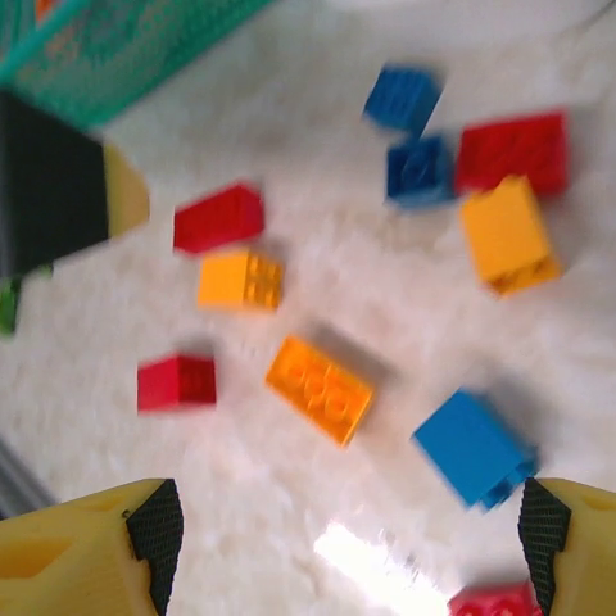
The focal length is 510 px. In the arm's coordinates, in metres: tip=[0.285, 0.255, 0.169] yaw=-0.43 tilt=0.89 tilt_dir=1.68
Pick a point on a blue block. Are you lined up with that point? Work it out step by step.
Blue block: at (475, 448)
Spot straight below the gripper: (520, 480)
Error right in the picture ≈ -0.017 m
Error up in the picture ≈ 0.012 m
Picture right, in the arm's axes = (cos(yaw), sin(yaw)) = (cos(-0.43), sin(-0.43)) = (0.909, -0.417)
Picture up, in the arm's axes = (-sin(yaw), cos(yaw)) = (0.417, 0.909)
Move = error right × picture right + error up × picture up = -0.017 × (0.909, -0.417) + 0.012 × (0.417, 0.909) = (-0.010, 0.018) m
Goal = tip + move = (0.285, 0.255) + (-0.010, 0.018) = (0.275, 0.273) m
Distance to move = √((-0.010)² + 0.018²) = 0.021 m
Lined up (within 0.02 m)? 0.021 ≥ 0.02, so no
